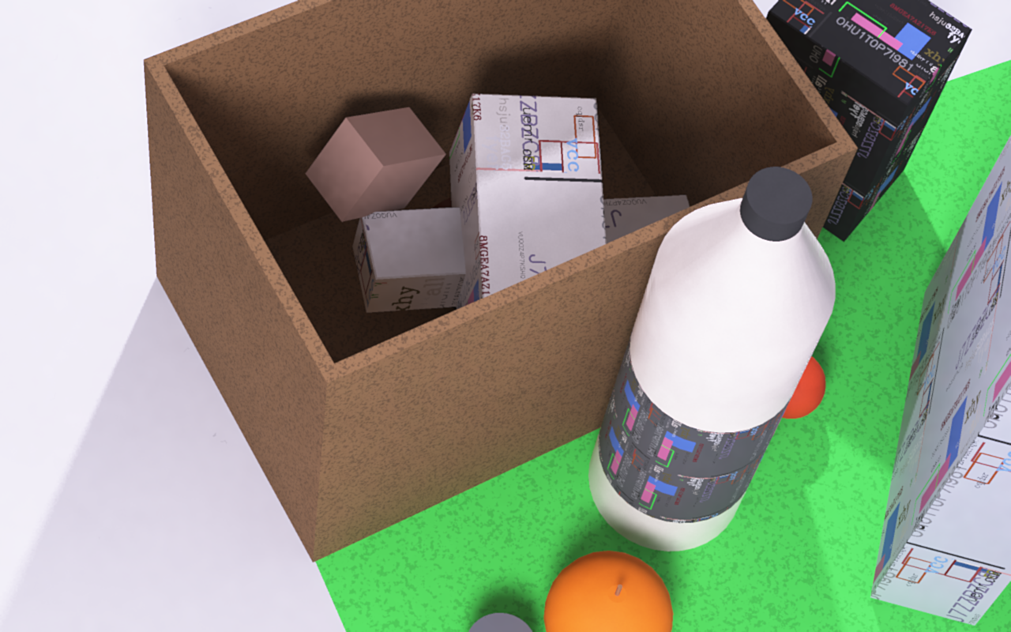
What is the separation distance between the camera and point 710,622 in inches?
49.65

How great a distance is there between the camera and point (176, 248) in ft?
4.085

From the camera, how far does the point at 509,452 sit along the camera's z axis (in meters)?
1.267

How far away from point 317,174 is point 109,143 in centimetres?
18.7

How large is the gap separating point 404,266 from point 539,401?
0.104 m

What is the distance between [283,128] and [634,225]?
0.204 meters

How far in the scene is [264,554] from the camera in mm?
1253

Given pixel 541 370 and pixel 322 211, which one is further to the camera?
pixel 322 211

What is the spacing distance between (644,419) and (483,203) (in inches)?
5.77

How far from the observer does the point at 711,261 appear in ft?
3.474

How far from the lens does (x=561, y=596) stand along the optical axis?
3.948ft

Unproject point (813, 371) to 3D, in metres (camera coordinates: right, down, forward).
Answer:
(0.175, 0.032, 1.300)

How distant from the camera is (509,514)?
4.197ft

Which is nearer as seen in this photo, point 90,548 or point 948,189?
point 90,548

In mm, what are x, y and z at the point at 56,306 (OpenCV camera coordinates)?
(-258, -6, 1312)

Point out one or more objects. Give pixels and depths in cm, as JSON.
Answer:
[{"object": "box", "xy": [525, 187], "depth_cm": 122.0}, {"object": "block", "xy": [375, 163], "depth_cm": 121.4}]

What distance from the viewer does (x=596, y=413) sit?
1.287 metres

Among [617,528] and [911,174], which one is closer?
[617,528]
